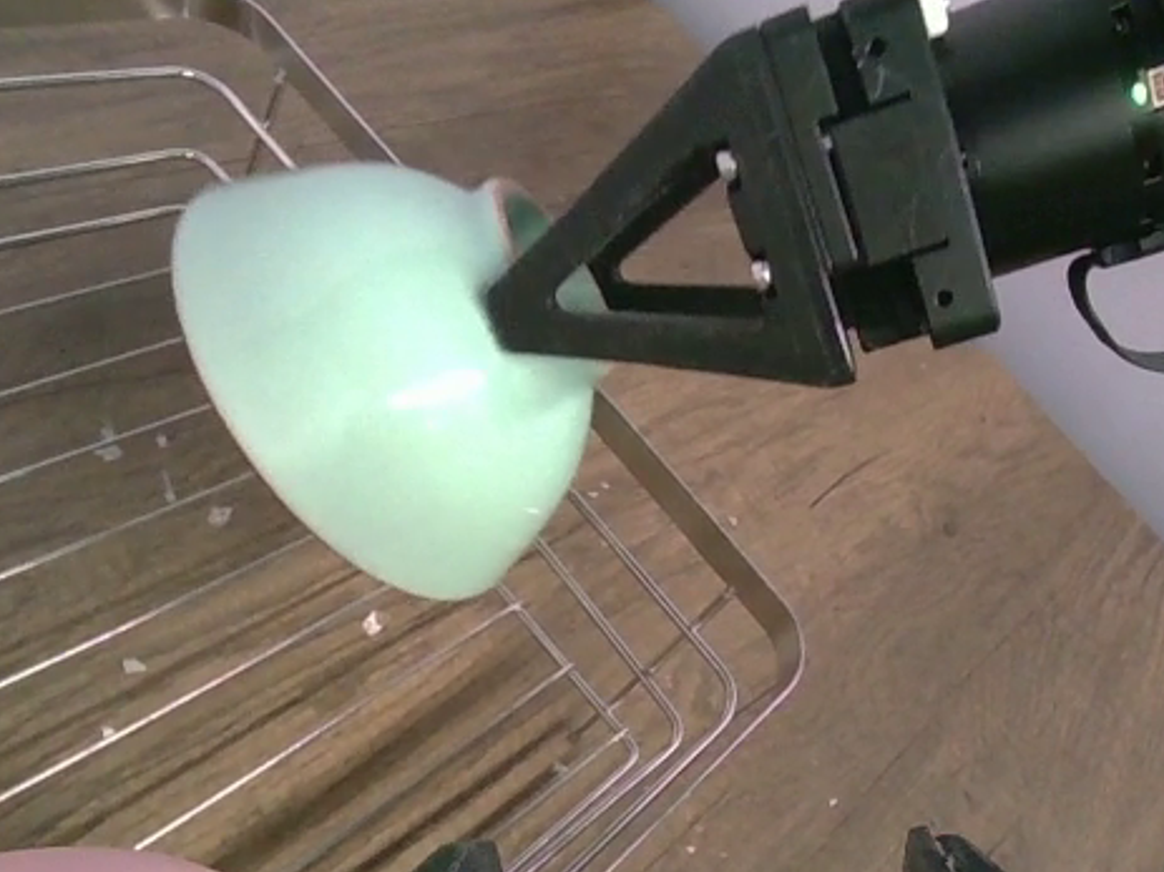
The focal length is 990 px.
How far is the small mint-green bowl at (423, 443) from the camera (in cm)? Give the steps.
True size ~ 10.8 cm
Edge pixels: (323, 165), (482, 592)
Apparent size = sqrt((482 - 323)**2 + (592 - 165)**2) = 456 px
Depth = focal length * true size / apparent size = 990 * 10.8 / 456 = 23.4 cm
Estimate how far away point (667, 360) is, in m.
0.203
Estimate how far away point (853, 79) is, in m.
0.178
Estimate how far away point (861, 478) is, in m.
0.525
